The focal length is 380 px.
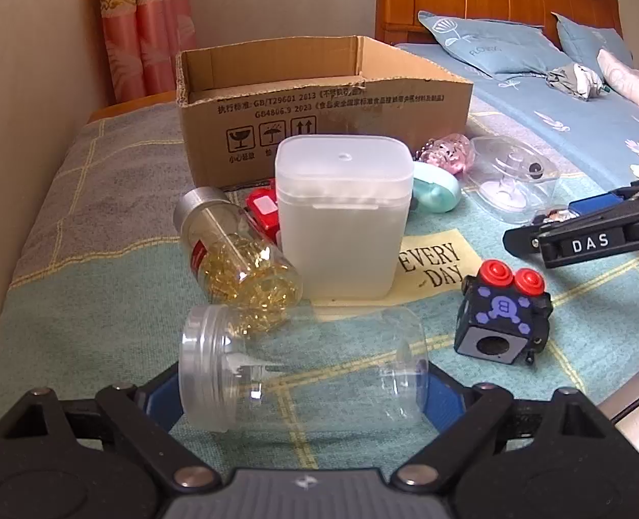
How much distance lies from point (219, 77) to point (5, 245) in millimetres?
336

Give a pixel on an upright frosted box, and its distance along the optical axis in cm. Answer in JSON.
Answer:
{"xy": [343, 213], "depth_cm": 17.3}

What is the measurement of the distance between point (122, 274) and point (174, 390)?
14.3 centimetres

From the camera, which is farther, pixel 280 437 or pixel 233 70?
pixel 233 70

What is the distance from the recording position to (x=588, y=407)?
7.5 centimetres

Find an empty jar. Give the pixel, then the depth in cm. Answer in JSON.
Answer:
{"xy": [300, 366], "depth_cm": 11.9}

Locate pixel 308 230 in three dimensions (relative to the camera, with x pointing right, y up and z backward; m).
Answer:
(-0.005, 0.014, -0.181)

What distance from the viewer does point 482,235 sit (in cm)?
26.3

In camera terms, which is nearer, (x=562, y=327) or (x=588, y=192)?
(x=562, y=327)

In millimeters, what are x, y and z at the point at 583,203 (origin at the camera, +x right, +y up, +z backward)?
(222, 49, -262)

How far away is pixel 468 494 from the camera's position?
5.2 centimetres

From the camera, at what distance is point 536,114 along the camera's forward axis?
794 mm

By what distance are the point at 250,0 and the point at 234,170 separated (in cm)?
125.4

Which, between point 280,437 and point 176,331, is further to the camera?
point 176,331

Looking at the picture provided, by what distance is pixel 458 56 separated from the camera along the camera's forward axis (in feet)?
3.655

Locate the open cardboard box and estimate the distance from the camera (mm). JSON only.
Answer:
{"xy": [321, 101], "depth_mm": 268}

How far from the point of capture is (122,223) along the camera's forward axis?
0.870 feet

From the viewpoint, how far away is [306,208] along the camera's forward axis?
0.172 m

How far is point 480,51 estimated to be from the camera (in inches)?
41.97

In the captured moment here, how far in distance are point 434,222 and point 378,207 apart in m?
0.116
